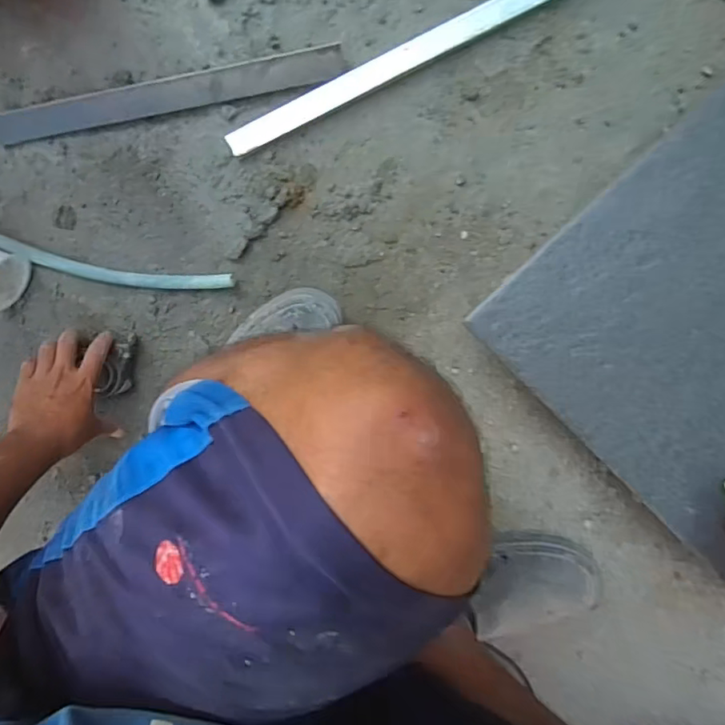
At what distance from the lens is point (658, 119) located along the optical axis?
0.625m

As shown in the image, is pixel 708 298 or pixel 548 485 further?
pixel 548 485

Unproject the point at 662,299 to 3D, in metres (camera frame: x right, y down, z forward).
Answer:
(0.258, -0.061, 0.552)

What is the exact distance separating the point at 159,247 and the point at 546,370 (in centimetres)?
43.0

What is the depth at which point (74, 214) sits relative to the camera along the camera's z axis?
58.2 cm

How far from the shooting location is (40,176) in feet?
1.876

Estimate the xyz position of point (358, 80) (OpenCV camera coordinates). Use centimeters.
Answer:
(-1.0, -30.8, 58.1)

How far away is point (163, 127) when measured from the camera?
0.578 metres

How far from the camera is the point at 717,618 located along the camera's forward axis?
689mm

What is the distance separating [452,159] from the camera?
618 millimetres

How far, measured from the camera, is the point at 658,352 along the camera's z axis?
0.560 m

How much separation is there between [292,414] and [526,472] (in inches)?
20.05

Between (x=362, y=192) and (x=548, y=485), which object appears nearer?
(x=362, y=192)

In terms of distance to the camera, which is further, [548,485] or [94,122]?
[548,485]

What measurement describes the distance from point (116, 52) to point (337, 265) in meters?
0.357

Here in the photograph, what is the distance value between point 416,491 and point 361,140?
501mm

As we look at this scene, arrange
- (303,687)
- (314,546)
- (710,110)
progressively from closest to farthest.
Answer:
(314,546) → (303,687) → (710,110)

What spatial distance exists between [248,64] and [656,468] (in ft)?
1.845

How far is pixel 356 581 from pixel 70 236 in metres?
0.565

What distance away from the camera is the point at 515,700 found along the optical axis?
505mm

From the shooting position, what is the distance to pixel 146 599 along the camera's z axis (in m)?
0.245

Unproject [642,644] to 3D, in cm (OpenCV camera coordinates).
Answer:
(29.3, 30.4, 70.9)

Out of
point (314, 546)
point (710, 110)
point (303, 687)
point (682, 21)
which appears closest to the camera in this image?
point (314, 546)
